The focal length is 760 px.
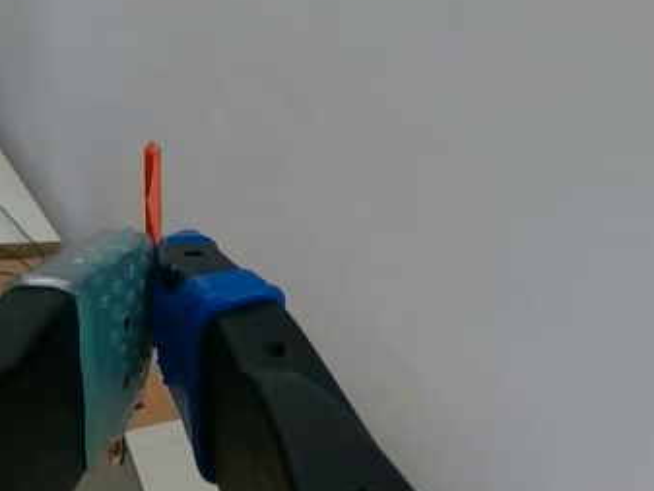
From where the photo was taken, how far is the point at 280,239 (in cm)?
80.7

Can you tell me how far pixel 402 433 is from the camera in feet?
2.362

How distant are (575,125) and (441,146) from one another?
11.6cm

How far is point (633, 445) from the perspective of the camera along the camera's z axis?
0.584 meters

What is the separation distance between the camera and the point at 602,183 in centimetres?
58.5

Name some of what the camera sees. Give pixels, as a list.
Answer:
- orange handle (152, 196)

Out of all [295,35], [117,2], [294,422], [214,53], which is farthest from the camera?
[117,2]

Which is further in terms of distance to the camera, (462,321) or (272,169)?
(272,169)

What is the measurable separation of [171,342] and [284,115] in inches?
27.37

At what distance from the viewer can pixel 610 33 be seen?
57.3cm

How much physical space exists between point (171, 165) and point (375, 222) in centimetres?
31.7

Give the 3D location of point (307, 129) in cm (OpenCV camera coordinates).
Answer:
(-2.1, -11.7, 77.1)

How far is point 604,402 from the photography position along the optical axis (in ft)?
1.954

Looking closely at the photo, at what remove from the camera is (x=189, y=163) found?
2.957 ft

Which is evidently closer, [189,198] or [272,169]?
[272,169]

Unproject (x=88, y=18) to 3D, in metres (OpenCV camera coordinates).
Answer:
(-0.333, -0.319, 1.029)

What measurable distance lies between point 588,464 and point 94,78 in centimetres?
78.0

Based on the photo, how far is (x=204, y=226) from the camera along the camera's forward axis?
0.889 meters
